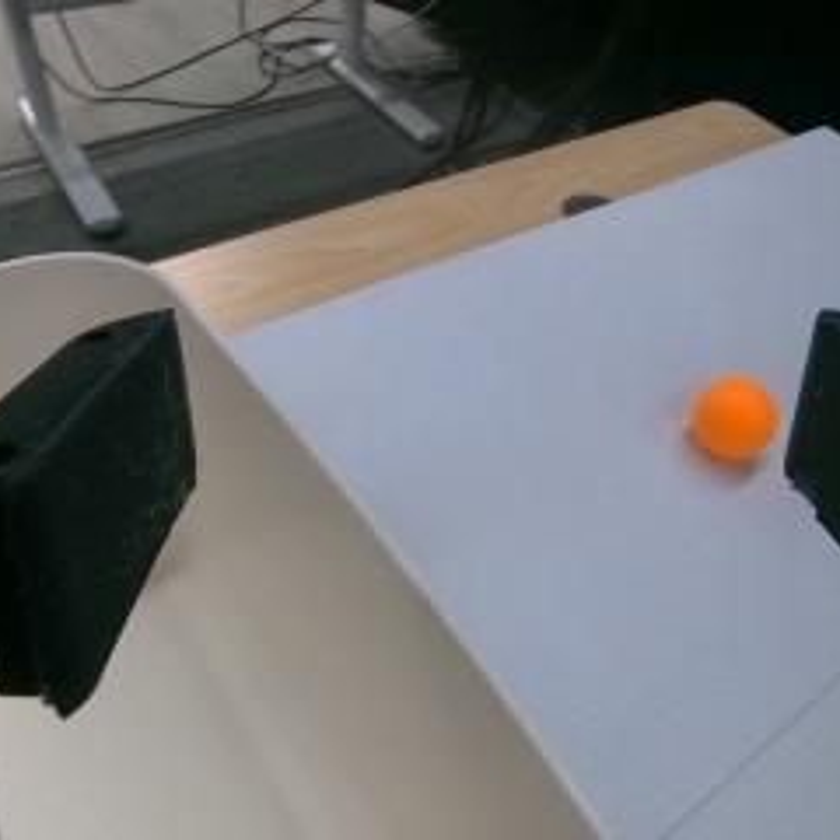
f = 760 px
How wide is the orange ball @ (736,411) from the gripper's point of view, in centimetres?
I'd put it at 3.9 centimetres.
